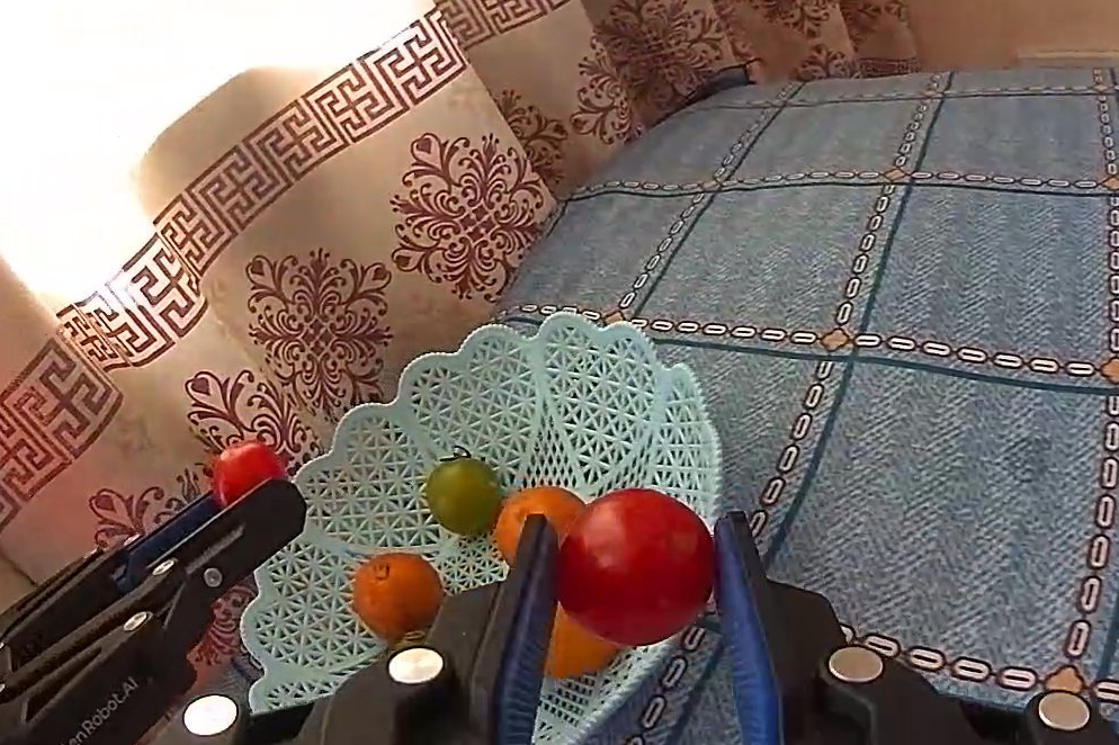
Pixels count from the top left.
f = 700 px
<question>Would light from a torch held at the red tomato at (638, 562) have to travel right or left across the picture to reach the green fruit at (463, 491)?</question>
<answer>left</answer>
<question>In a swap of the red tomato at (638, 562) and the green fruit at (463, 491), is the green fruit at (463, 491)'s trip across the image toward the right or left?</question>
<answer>right</answer>
